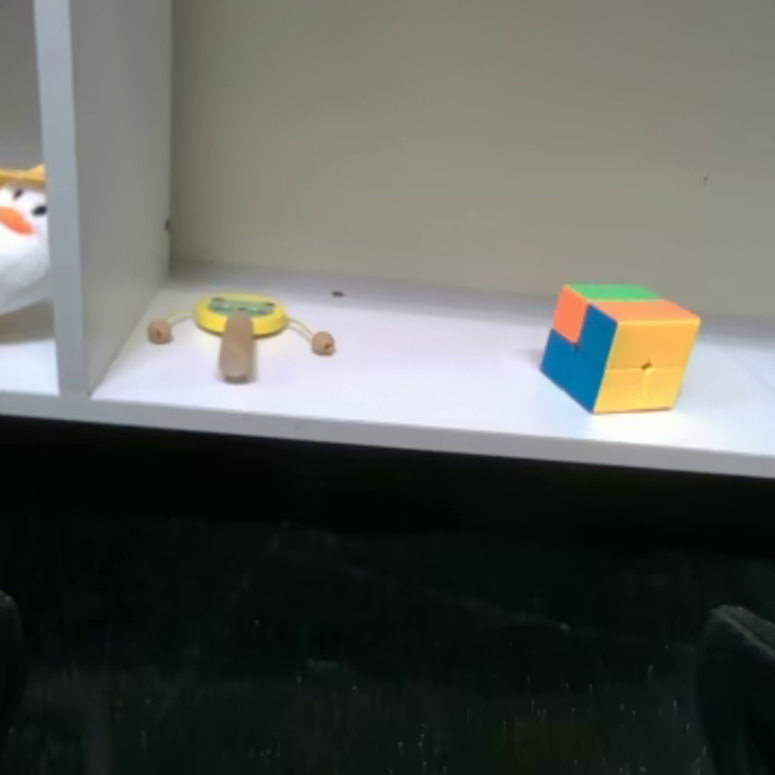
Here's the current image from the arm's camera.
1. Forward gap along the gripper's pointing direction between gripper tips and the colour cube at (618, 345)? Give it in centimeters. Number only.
24.9
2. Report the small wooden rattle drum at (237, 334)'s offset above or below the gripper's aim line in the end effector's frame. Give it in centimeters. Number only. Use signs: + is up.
-8.0
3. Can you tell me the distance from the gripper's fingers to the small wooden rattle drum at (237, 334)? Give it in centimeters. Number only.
30.0
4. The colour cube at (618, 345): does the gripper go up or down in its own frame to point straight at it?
down
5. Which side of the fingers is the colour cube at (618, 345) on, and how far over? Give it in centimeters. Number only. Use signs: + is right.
12.4
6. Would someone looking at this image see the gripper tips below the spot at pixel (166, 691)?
no
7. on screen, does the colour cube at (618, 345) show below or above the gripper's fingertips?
above
